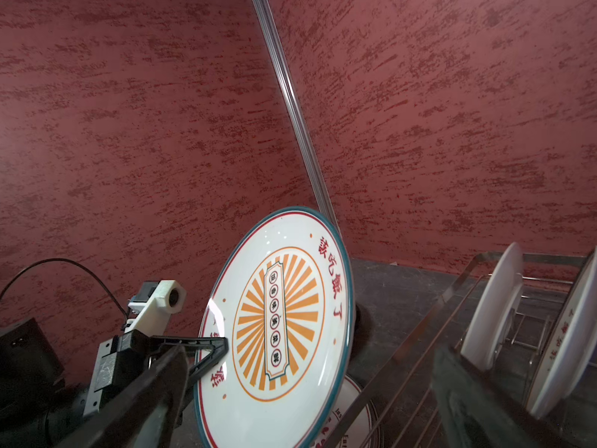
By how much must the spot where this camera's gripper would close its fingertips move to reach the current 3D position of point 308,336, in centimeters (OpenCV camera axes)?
(0.6, 3.2, 10.0)

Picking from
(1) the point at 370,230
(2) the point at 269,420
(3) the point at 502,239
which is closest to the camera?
(2) the point at 269,420

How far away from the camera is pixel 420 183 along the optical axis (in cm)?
57.9

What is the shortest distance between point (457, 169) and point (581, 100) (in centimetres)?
19.1

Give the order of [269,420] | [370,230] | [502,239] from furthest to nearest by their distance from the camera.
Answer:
1. [370,230]
2. [502,239]
3. [269,420]

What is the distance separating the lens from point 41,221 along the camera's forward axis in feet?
1.771

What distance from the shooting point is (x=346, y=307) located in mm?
165

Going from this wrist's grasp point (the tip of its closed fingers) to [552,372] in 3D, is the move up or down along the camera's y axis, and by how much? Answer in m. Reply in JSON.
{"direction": "down", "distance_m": 0.058}

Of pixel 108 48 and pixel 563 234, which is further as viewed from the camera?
pixel 108 48

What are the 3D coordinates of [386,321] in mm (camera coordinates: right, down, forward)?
(180, 186, 514)

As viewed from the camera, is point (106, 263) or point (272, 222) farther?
point (106, 263)

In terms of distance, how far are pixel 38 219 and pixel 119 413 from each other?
681 millimetres

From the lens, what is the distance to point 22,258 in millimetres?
528

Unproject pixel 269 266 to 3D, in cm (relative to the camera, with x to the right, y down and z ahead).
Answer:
(-2.9, 4.1, 26.5)

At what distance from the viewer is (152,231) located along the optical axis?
0.641 m

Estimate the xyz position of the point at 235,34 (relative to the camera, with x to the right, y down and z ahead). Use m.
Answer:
(-0.188, -0.531, 0.744)

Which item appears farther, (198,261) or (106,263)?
(198,261)

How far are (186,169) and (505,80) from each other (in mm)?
700

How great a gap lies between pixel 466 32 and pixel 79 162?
2.630 feet

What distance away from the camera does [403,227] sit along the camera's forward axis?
67.1cm

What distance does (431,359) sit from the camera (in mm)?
394

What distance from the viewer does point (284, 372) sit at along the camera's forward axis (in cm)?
19.9

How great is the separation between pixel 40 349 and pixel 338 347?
0.923 feet

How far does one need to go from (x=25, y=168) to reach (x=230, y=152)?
0.426 metres

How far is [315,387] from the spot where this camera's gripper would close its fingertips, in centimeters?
9.0

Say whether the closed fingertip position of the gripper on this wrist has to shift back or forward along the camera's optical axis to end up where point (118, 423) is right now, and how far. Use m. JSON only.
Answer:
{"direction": "back", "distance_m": 0.028}

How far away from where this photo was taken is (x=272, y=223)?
10.68 inches
